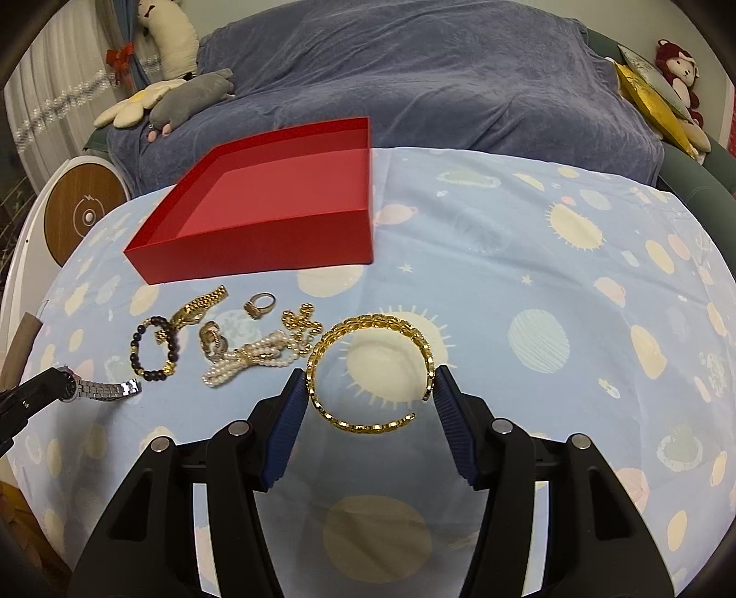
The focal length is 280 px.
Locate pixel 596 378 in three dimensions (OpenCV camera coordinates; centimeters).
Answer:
(14.8, 5.1, 13.4)

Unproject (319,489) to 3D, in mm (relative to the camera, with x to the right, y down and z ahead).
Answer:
(-25, 97, 119)

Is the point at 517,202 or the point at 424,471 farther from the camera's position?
the point at 517,202

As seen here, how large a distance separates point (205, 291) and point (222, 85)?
127.7cm

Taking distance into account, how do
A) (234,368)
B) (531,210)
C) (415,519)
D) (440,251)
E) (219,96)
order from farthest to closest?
(219,96)
(531,210)
(440,251)
(234,368)
(415,519)

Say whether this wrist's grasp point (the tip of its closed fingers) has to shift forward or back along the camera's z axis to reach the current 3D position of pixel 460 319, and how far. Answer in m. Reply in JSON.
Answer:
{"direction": "forward", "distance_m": 0.046}

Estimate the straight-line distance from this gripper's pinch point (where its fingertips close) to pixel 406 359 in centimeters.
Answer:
4.0

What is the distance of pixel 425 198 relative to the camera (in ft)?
0.844

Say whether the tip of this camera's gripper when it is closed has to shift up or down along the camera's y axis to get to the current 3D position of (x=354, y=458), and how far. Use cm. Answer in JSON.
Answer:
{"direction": "down", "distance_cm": 4.6}

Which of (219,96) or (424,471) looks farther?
(219,96)

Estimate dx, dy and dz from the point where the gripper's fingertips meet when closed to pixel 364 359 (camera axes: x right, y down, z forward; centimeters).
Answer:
(-0.3, -0.1, 3.7)

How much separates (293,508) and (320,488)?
0.019 meters

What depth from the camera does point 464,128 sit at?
0.651 metres

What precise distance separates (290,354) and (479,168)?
0.952 ft

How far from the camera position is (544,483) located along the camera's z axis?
0.103 m

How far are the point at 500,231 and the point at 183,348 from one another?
27.3 centimetres

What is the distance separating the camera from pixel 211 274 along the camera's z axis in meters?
0.223

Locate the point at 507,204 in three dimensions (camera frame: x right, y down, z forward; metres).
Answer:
(0.139, -0.093, 0.247)

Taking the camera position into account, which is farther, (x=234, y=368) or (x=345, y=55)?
(x=345, y=55)

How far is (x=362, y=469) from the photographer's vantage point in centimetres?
12.5

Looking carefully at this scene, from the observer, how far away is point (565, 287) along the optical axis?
17.9 cm

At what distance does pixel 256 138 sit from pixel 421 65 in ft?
2.877

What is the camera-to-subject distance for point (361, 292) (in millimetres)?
198

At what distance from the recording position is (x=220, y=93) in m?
0.894

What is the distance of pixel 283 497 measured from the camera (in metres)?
0.117

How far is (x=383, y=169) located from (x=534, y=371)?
0.877 ft

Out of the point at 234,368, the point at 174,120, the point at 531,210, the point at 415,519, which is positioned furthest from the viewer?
the point at 174,120
